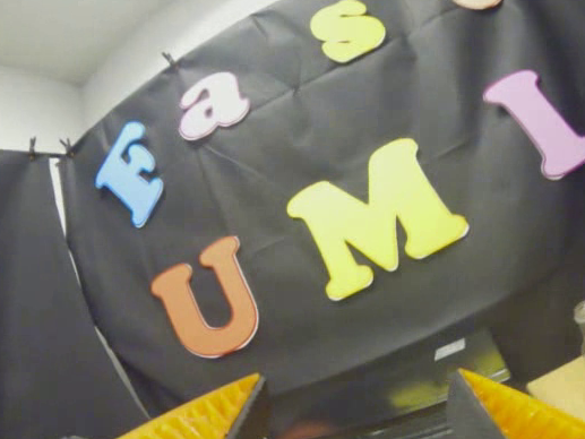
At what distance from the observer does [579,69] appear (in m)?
0.63

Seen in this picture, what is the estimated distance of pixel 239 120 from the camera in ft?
3.19

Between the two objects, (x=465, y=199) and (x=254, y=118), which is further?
(x=254, y=118)

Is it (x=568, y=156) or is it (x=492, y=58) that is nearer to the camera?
(x=568, y=156)

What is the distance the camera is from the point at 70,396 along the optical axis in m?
0.76

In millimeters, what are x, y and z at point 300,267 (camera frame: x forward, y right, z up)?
(861, 18, -130)

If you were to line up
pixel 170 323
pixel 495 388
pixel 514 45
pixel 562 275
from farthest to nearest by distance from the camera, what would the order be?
pixel 170 323
pixel 514 45
pixel 562 275
pixel 495 388

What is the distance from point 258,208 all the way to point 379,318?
0.43m

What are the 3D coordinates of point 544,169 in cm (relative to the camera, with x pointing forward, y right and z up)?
(65.1, 54.6, 13.5)

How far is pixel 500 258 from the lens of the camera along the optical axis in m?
0.67

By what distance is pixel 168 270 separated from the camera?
0.95 m

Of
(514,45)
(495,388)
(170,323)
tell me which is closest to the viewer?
(495,388)

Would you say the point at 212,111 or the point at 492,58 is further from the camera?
the point at 212,111

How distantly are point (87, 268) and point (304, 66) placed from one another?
0.93m

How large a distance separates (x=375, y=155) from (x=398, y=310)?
409 millimetres

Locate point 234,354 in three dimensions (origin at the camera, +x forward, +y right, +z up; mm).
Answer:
(848, -155, -380)

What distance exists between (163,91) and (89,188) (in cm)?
43.6

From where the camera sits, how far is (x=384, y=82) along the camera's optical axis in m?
0.84

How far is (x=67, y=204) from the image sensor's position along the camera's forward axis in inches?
42.84

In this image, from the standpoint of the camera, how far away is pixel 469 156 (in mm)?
735

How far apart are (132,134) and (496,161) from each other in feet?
3.46

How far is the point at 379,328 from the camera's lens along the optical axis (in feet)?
2.48

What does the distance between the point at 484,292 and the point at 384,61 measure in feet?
2.27
